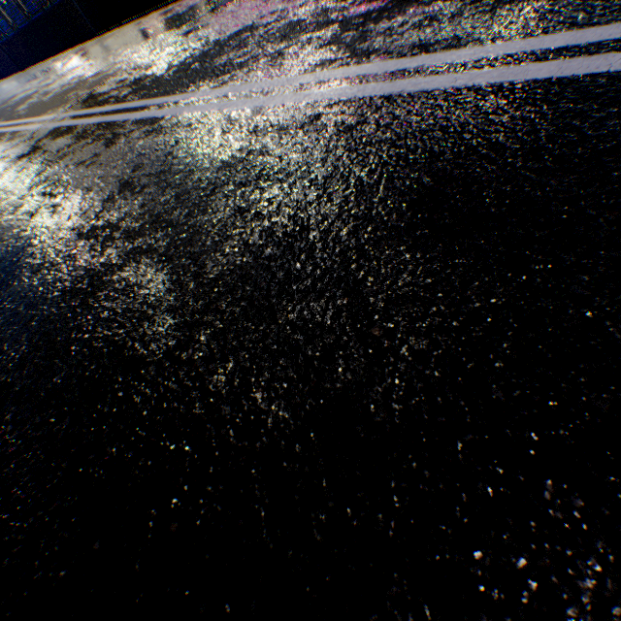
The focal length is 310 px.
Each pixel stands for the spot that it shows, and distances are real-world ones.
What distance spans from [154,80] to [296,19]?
1.85 m

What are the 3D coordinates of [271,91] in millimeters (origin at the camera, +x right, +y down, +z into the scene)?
(-270, -1506, 2137)

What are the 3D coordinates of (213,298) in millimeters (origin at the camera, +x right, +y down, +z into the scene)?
(-341, -43, 1098)

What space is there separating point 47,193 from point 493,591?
3.44 m

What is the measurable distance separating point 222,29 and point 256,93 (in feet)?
10.2

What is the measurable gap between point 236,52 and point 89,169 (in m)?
1.91

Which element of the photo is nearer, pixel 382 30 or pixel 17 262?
pixel 17 262

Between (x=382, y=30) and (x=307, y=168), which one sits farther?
(x=382, y=30)

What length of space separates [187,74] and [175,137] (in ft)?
5.55

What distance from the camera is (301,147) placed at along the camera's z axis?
1.53m

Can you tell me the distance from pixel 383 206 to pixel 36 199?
2906 millimetres

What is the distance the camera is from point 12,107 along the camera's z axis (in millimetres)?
7824

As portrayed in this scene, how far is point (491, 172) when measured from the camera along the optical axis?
1.00 metres

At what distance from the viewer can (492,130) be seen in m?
1.12

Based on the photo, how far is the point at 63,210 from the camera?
2148 mm

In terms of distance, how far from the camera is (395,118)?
1391mm

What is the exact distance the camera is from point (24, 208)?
8.13ft

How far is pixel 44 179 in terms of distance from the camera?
2795mm

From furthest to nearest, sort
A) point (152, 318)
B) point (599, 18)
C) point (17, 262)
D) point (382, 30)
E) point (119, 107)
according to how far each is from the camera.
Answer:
1. point (119, 107)
2. point (382, 30)
3. point (17, 262)
4. point (599, 18)
5. point (152, 318)

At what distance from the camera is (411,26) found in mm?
1967

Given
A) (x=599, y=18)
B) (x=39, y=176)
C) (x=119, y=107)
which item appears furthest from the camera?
(x=119, y=107)

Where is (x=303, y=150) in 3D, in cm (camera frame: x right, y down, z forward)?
(-4, -77, 150)

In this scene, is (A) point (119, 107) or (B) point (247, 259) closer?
(B) point (247, 259)
